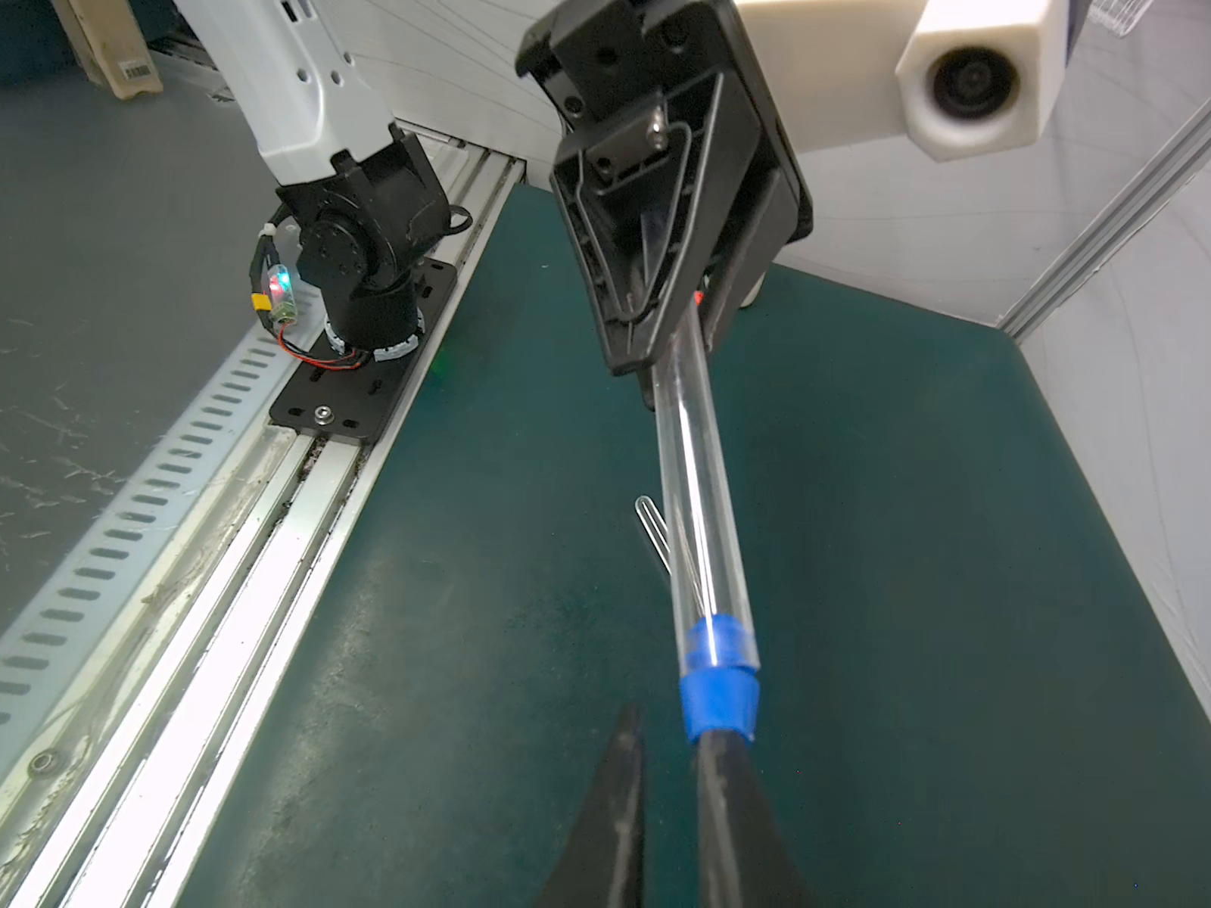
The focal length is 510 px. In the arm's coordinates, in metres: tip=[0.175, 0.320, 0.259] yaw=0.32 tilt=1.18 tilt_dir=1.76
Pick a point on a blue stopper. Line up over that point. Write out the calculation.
Blue stopper: at (717, 692)
Spot straight below the gripper: (522, 840)
Offset right in the picture ≈ 0.006 m
Offset up in the picture ≈ 0.004 m
Picture right, in the arm's axes = (cos(yaw), sin(yaw)) = (cos(0.32), sin(0.32)) = (0.949, 0.315)
Picture up, in the arm's axes = (-sin(yaw), cos(yaw)) = (-0.315, 0.949)
Move = offset right × picture right + offset up × picture up = 0.006 × (0.949, 0.315) + 0.004 × (-0.315, 0.949) = (0.004, 0.006) m
Goal = tip + move = (0.175, 0.320) + (0.004, 0.006) = (0.179, 0.326) m
Length of the move = √(0.004² + 0.006²) = 0.007 m
Already lined up (within 0.02 m)? 0.007 < 0.02, so yes
